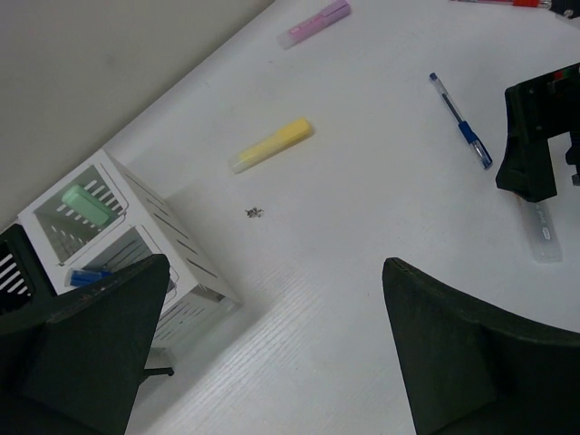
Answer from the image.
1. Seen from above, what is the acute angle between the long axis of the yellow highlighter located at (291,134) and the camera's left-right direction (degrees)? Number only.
25
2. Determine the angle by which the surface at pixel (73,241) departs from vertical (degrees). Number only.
6
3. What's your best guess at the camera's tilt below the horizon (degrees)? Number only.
66
